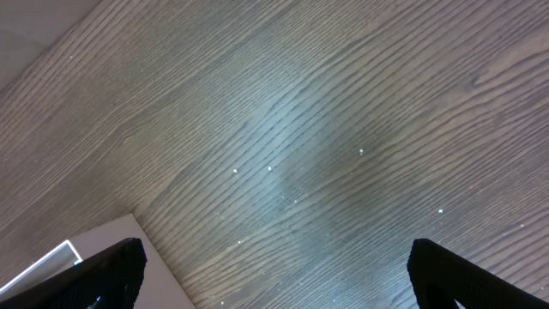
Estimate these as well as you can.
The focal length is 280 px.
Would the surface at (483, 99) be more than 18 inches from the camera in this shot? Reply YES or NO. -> NO
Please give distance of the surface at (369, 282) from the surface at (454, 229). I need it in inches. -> 5
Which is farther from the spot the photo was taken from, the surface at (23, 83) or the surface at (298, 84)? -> surface at (23, 83)
